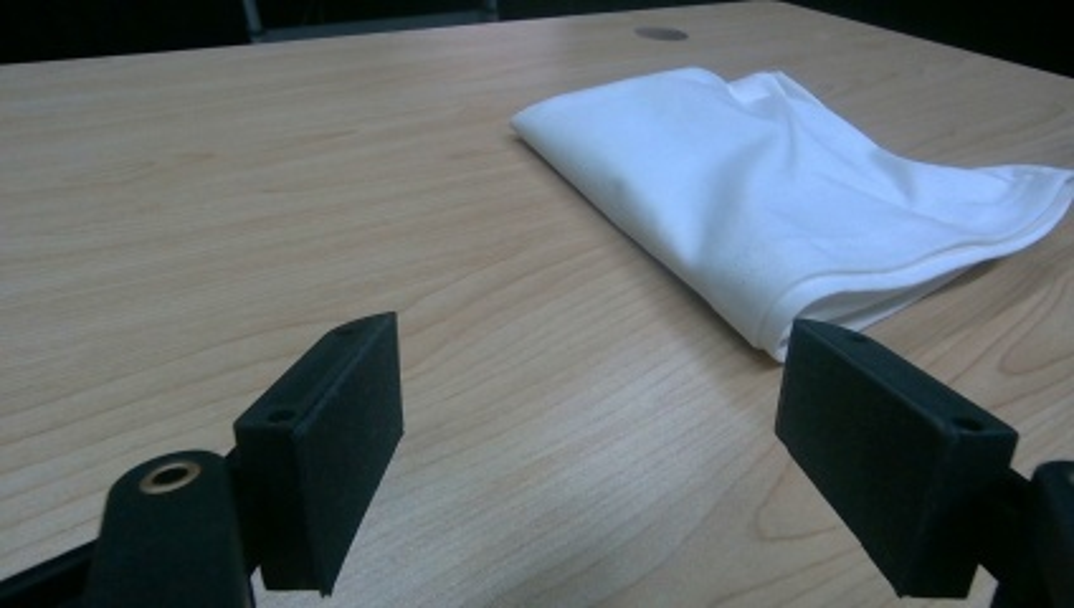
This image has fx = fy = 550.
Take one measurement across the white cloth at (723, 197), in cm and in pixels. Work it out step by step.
Real size ~ 20.5 cm
Edge pixels: (513, 126), (952, 275)
Size in the image = sqrt((952 - 513)**2 + (275 - 126)**2) = 464 px
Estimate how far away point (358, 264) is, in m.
0.210
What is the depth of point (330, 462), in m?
0.071
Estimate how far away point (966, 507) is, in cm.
6.4
